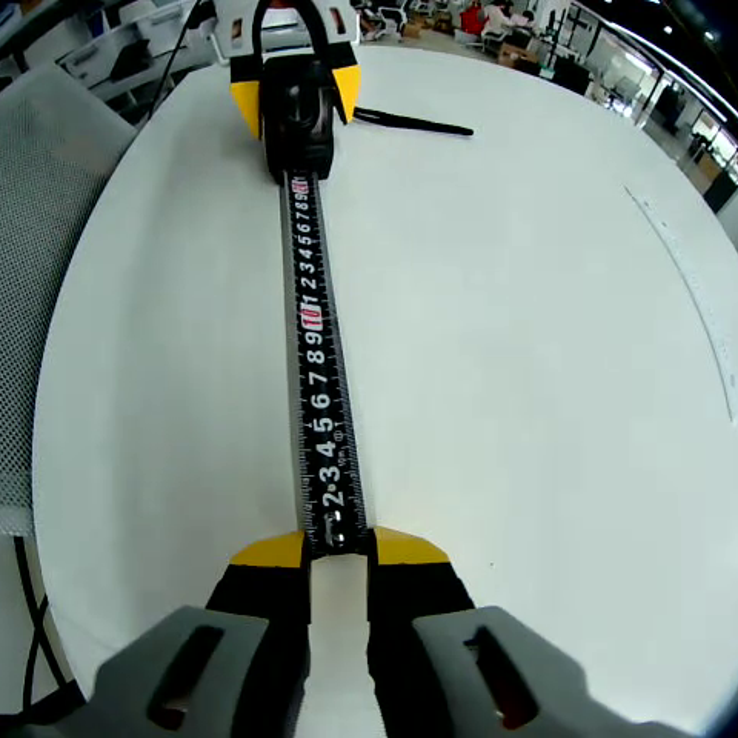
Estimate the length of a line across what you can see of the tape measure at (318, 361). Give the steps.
True size ≈ 2.1 cm
Edges: (293, 365), (342, 359)
Size in the image = √((342 − 293)² + (365 − 359)²) = 49 px
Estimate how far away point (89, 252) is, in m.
0.179
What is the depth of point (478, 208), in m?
0.185
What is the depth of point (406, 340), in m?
0.153
